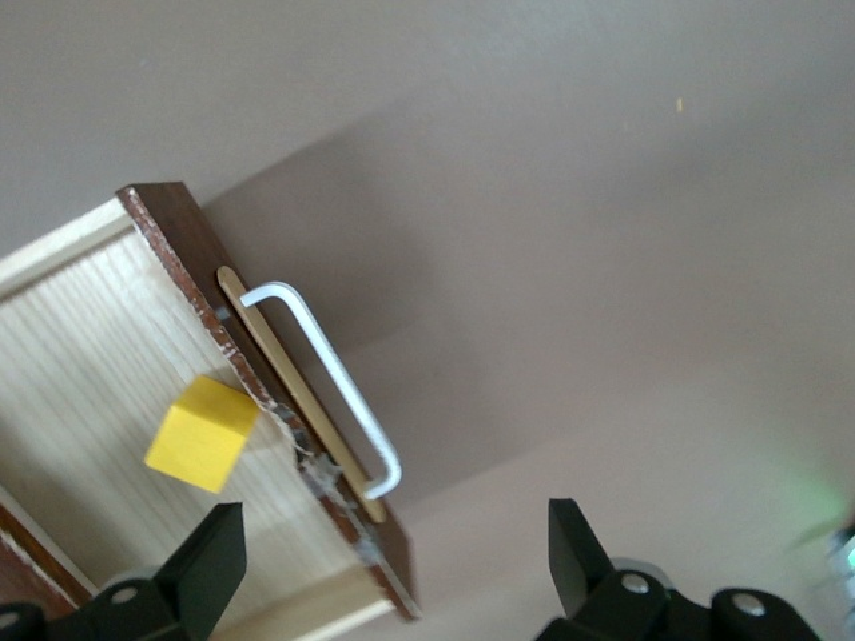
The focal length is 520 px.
Operator: What gripper opening do I need for the yellow block?
[1] 1.9 in [2] 0.9 in
Robot: 1
Operator: How far away does the white handle sit from the point where this was shot?
[1] 14.1 in [2] 19.8 in
Robot: 1
Operator: At what distance from the camera does the yellow block appear?
[1] 6.4 in [2] 12.3 in
Robot: 2
